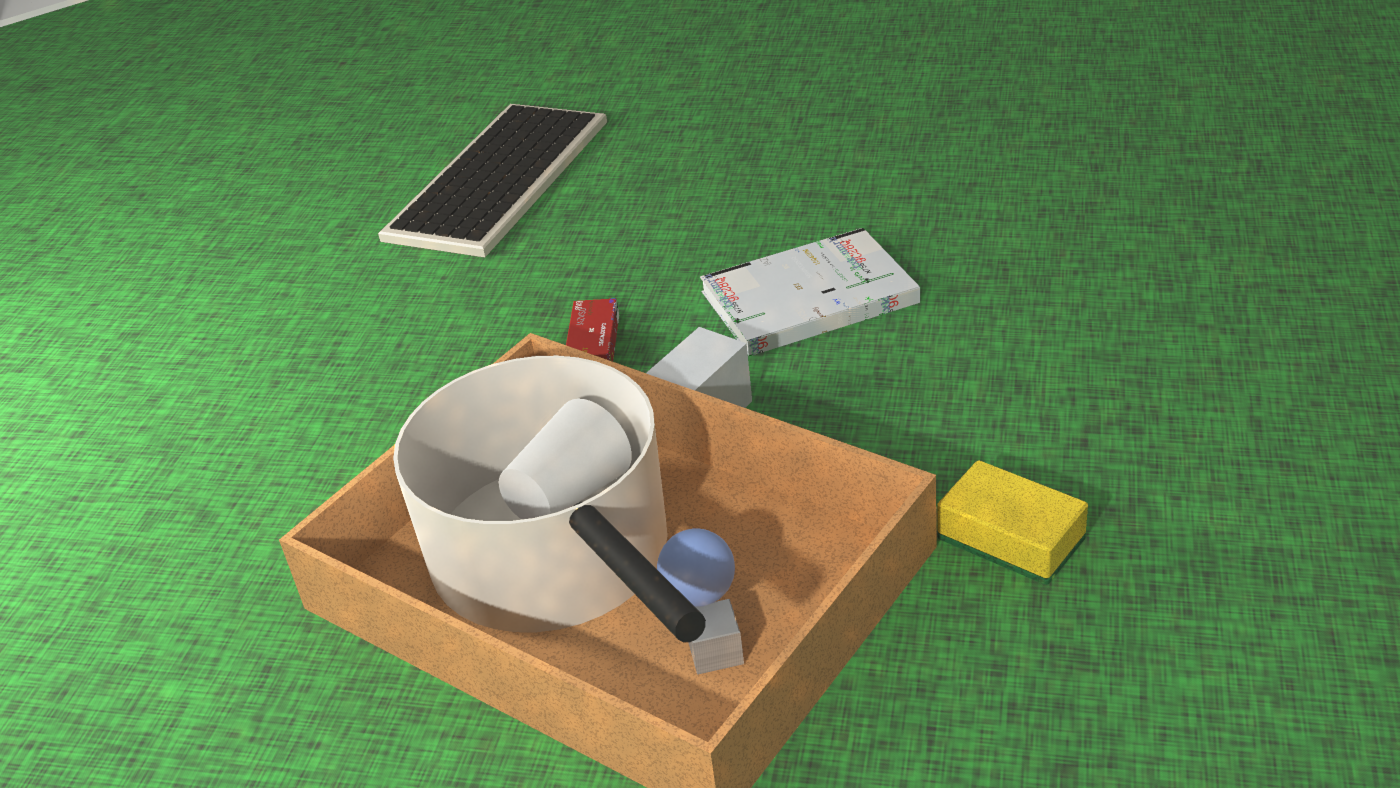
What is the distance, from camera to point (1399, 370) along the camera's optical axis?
1285 millimetres

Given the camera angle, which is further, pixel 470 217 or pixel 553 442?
pixel 470 217

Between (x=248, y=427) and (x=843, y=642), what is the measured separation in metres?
0.62

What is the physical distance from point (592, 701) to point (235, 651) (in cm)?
33.1

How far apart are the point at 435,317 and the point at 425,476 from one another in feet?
1.07

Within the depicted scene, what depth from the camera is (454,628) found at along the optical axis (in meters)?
1.05

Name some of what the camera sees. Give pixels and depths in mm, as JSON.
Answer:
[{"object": "keyboard", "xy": [493, 180], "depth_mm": 1670}, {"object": "cube", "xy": [717, 639], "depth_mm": 1071}]

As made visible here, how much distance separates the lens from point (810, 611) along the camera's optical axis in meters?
1.13

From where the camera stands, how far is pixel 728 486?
4.096 feet

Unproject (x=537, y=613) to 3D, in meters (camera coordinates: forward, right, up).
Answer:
(1.126, -0.122, -0.165)

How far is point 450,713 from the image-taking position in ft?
3.57

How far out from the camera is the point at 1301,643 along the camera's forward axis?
1061 millimetres

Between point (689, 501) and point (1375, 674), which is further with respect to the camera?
point (689, 501)

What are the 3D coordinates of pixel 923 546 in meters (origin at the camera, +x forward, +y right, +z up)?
(1.148, 0.171, -0.117)

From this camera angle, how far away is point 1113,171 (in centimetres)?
158.6

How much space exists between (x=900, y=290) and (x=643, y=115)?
51.0cm

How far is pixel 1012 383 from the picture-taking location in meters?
1.32

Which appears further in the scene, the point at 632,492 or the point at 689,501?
the point at 689,501
